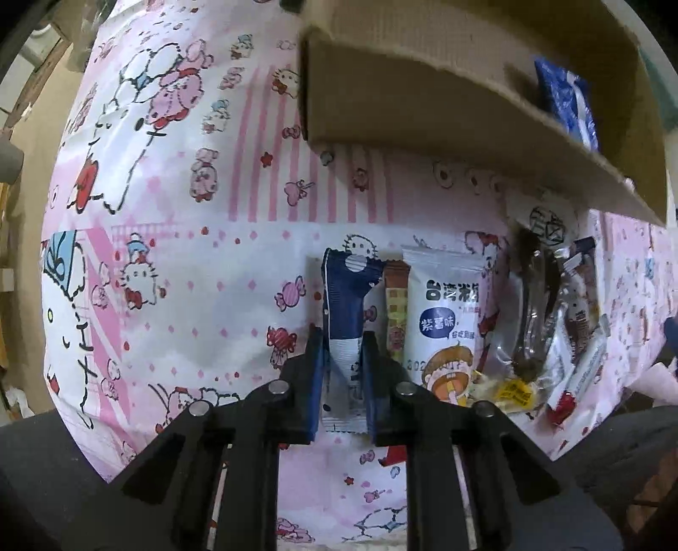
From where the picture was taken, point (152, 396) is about 103 mm away.
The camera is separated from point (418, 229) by 132 mm.
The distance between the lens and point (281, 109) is 121 mm.
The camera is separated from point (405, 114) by 73 mm.
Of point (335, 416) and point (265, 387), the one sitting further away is point (335, 416).
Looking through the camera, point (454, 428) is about 62 mm away.
